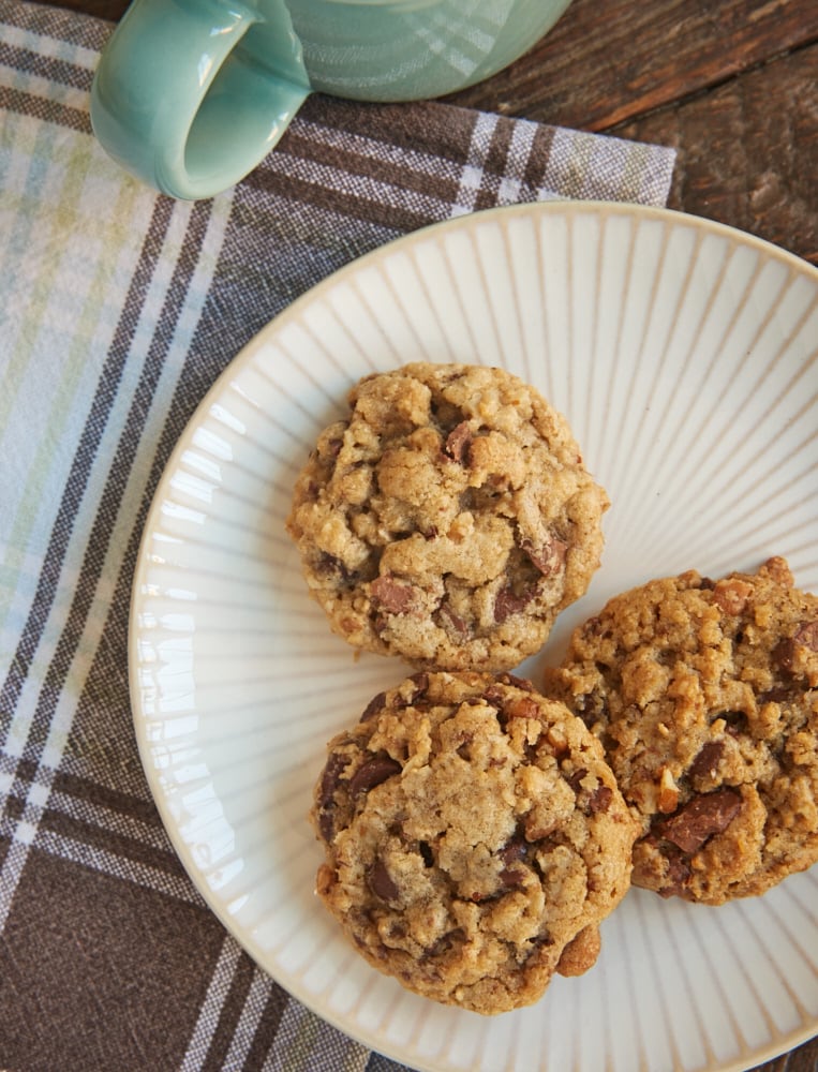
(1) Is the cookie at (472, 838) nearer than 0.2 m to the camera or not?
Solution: no
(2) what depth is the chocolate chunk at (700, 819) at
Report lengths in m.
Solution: 0.341
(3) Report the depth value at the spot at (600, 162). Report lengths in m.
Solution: 0.383
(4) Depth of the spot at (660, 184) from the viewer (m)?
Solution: 0.383
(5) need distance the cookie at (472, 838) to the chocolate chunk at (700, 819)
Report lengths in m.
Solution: 0.050
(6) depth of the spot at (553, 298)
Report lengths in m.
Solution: 0.375
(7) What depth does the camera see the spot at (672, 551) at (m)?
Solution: 0.377
